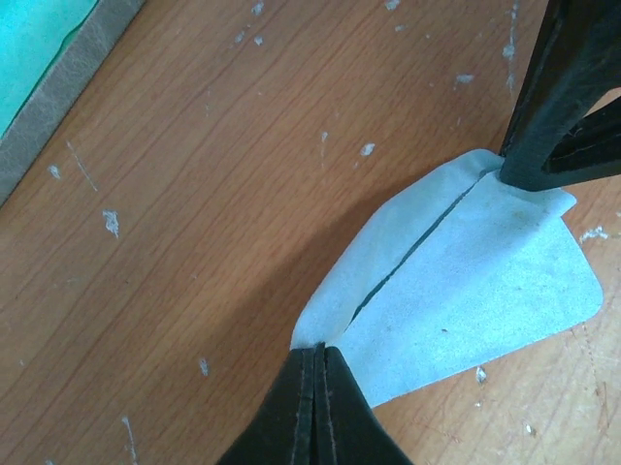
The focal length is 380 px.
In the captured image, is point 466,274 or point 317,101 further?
point 317,101

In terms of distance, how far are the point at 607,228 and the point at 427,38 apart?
100mm

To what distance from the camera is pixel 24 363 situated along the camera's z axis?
14.9 centimetres

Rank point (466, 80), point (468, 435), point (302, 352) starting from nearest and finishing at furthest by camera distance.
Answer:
point (302, 352), point (468, 435), point (466, 80)

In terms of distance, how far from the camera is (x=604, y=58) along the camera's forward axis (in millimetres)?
71

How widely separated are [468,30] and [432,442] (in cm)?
15.8

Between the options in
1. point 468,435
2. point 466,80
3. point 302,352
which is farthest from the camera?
point 466,80

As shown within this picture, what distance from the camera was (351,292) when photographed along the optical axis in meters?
0.131

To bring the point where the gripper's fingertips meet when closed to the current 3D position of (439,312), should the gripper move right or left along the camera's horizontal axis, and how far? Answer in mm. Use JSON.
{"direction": "right", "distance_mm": 44}

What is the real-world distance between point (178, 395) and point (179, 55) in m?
0.144

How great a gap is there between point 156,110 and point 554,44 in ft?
0.482

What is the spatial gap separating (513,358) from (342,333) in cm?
5.9

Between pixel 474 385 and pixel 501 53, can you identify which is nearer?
pixel 474 385

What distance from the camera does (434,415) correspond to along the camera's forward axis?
0.417ft

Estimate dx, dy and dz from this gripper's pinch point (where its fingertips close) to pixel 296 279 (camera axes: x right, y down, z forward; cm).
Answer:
(-0.5, -1.8, 4.8)

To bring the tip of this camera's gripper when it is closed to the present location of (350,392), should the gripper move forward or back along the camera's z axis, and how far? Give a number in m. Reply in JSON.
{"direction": "back", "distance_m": 0.027}

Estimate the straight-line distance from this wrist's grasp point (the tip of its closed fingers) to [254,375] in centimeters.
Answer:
5.0

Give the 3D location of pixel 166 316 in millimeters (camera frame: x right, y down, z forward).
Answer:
(-54, 32, 146)

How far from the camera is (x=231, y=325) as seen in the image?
5.59 inches

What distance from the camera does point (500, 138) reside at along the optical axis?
144mm

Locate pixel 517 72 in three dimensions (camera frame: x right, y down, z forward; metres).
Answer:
(0.083, -0.064, 0.149)

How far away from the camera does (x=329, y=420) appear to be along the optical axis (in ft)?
0.202

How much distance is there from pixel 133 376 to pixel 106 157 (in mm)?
92

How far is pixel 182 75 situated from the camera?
0.551ft

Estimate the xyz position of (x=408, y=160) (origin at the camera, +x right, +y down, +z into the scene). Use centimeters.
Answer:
(3.9, -2.8, 14.7)

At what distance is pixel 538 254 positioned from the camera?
13.0cm

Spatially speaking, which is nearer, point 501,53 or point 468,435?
point 468,435
